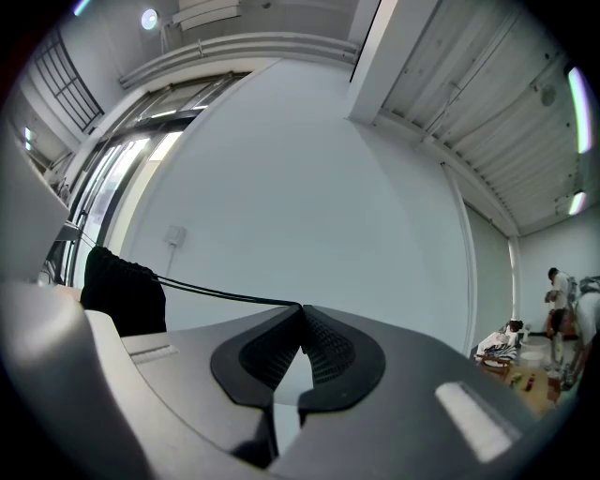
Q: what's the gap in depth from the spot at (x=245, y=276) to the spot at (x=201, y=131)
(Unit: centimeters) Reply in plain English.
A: Looks like 20.9 centimetres.
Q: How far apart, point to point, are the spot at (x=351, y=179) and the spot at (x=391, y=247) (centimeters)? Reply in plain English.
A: I get 42.3 centimetres.
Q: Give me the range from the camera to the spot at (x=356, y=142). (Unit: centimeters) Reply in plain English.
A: That's 83.5 centimetres.
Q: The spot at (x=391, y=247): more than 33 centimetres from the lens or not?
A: Yes
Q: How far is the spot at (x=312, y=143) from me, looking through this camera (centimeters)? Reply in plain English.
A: 77.3 centimetres from the camera.
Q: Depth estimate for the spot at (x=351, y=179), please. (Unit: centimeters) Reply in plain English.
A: 72.5 centimetres, roughly.
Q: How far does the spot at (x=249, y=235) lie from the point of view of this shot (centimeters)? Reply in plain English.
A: Its depth is about 57.3 centimetres.
